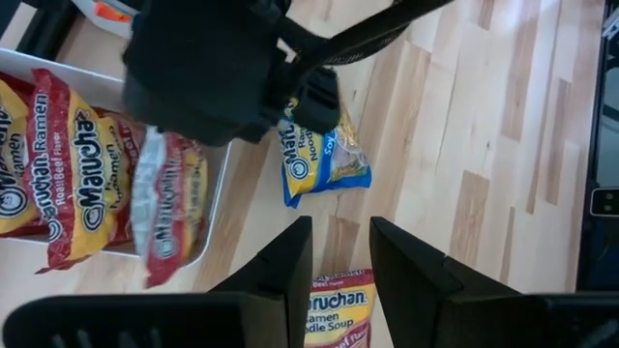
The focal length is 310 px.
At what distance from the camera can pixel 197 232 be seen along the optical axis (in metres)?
0.238

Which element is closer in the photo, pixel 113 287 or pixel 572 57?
pixel 113 287

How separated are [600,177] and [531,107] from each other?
16.0 centimetres

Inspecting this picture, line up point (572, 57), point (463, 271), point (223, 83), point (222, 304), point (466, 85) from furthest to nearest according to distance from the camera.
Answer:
point (572, 57) > point (466, 85) > point (223, 83) > point (463, 271) > point (222, 304)

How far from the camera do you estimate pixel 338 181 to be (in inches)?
13.97

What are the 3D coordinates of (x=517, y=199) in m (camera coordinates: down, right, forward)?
(0.033, 0.297, 0.450)

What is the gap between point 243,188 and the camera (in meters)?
0.342

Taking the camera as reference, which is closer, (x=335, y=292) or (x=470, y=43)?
(x=335, y=292)

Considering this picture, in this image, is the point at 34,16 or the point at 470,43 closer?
the point at 34,16

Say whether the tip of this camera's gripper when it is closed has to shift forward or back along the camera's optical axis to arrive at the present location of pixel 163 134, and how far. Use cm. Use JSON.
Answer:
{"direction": "forward", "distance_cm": 12.8}

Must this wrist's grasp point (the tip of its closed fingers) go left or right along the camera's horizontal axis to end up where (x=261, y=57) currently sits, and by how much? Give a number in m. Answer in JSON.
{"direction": "left", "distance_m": 0.031}

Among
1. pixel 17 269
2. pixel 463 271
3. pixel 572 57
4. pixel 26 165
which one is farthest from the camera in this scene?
pixel 572 57

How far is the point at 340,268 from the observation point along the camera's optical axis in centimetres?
36.1

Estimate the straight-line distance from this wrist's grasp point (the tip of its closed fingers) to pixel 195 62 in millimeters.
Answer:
85

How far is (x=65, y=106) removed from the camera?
0.696 ft

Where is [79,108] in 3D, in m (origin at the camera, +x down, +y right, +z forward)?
(-0.049, -0.166, 0.220)

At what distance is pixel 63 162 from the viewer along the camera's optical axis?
20.8cm

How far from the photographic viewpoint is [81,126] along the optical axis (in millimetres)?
218

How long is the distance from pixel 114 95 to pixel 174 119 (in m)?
0.184

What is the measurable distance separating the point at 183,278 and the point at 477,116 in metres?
0.436

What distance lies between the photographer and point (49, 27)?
30.2 centimetres

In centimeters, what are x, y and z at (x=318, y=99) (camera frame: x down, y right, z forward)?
(-4.8, 0.4, 19.4)

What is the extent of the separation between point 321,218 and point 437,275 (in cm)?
29.9

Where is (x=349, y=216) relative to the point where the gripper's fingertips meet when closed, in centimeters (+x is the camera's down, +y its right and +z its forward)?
(2.7, 3.4, 26.3)

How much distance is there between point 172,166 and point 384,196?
252mm

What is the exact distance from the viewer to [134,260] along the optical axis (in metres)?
0.302
